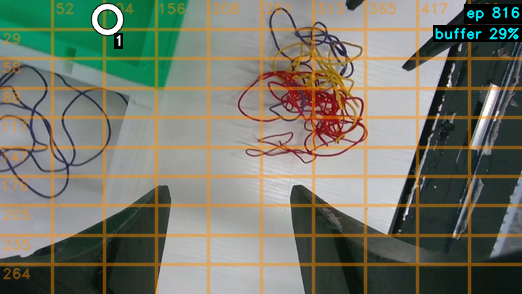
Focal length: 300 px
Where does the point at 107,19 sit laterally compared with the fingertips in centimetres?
left by 11.0
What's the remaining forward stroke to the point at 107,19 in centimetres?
18.3
